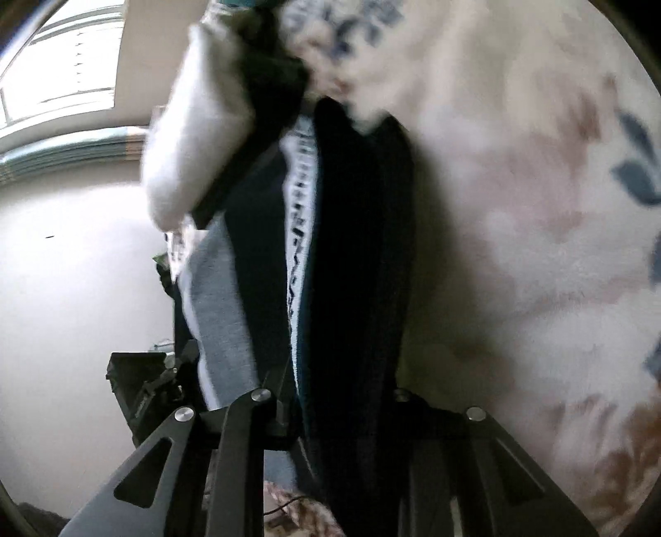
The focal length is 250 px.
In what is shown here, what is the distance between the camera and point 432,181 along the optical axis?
0.12 meters

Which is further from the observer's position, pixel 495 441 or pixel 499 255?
pixel 499 255

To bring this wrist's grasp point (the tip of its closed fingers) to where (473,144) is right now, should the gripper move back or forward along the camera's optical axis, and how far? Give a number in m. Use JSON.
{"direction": "back", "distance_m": 0.031}

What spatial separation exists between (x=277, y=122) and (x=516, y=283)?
224mm

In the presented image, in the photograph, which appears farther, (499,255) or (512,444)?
(499,255)

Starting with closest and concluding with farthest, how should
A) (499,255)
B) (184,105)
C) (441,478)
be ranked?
1. (441,478)
2. (499,255)
3. (184,105)

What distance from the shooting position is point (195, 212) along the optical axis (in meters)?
0.32

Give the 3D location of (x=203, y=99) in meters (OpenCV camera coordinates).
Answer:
(-0.103, -0.151, 0.154)

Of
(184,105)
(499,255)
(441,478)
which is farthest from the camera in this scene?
(184,105)

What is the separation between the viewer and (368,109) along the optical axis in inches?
5.75

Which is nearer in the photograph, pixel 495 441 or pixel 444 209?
pixel 495 441

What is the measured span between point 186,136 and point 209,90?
0.06 m

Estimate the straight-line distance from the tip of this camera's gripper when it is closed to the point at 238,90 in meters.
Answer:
0.21

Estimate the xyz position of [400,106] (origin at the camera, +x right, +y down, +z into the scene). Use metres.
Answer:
(0.047, -0.108, 0.128)

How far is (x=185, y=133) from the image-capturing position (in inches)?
7.30

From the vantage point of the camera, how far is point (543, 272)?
80mm

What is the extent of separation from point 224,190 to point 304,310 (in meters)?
0.23

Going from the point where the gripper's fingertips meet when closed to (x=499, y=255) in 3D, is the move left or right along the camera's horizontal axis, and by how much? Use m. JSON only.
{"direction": "right", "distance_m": 0.079}

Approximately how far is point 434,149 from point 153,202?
13.32 inches

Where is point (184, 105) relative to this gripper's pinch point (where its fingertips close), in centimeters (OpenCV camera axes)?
(-12.5, -18.8, 2.9)

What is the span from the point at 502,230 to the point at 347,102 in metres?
0.14

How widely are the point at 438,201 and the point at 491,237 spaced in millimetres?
34

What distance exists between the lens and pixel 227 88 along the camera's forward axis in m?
0.15

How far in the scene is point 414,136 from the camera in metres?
0.12

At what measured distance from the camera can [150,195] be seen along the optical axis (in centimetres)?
26.3

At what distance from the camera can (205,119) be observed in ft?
0.58

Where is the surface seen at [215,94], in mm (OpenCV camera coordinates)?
(-92, -153, 154)
